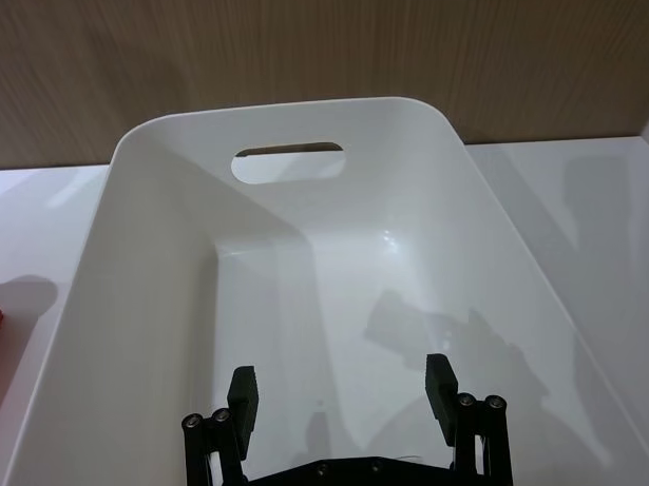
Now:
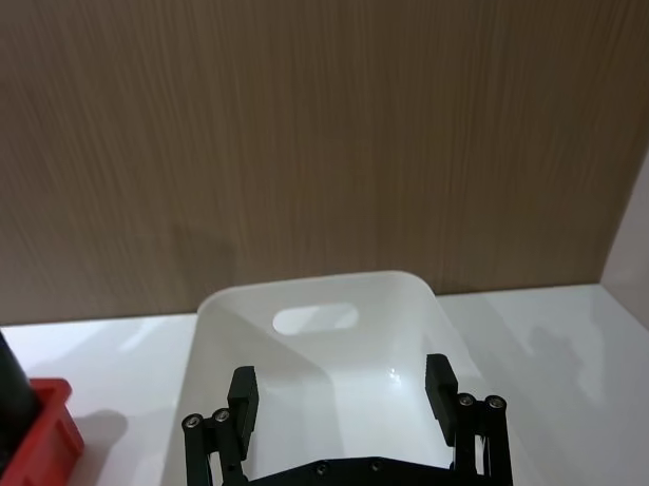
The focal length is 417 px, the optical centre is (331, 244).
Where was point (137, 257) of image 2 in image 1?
[51, 83]
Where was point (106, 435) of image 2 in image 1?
[30, 306]
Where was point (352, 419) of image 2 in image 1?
[336, 289]
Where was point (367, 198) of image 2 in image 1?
out of view
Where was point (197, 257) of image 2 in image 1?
[135, 85]
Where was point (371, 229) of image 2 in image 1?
[369, 49]
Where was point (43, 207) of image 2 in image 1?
out of view
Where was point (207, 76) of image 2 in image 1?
out of view
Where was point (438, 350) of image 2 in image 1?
[453, 206]
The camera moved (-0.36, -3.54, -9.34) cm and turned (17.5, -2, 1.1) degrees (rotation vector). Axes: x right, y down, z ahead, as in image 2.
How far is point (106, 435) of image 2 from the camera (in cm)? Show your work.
In image 1: (30, 306)
Lens distortion: small
With the camera's turn undone = (30, 306) rotated by (-17.5, 2, -1.1) degrees = (26, 450)
Parallax in x = 26 - 106 = -80 px
Pixels from centre = 26 - 331 = -305 px
Depth = (focal length * move right - pixels from centre * move ahead) / parallax = (417 * (-0.36) - (-305) * (-9.34)) / (-80) = (-150.12 - 2848.7) / (-80) = -2998.82 / (-80) = 37.5 cm
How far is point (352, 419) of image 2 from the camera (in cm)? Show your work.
In image 1: (336, 289)
Lens distortion: small
With the camera's turn undone = (336, 289) rotated by (-17.5, 2, -1.1) degrees = (354, 427)
Parallax in y = 427 - 419 = 8 px, too small to triangulate
Estimated depth ~ 37.2 cm
